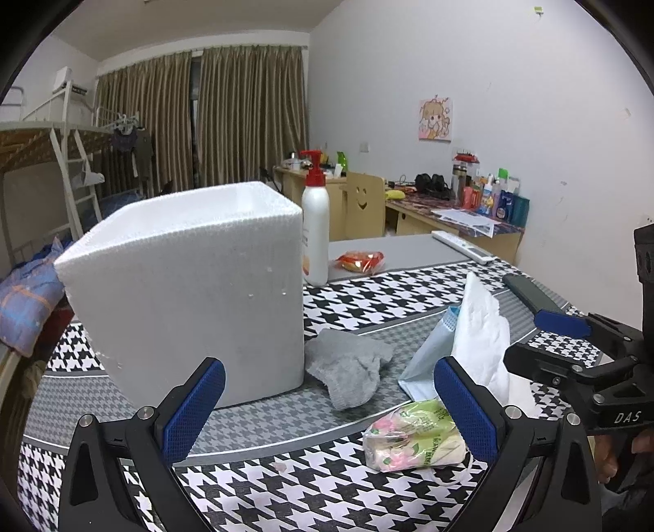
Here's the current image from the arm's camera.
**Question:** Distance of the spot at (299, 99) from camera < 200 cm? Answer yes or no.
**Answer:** No.

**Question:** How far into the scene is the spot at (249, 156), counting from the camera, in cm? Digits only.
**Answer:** 312.1

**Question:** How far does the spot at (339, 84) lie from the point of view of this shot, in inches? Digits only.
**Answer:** 84.9

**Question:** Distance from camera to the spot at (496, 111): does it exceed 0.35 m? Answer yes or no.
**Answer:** Yes.

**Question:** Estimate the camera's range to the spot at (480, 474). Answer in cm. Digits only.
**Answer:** 13.2

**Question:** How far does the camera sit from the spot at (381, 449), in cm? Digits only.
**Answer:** 15.1

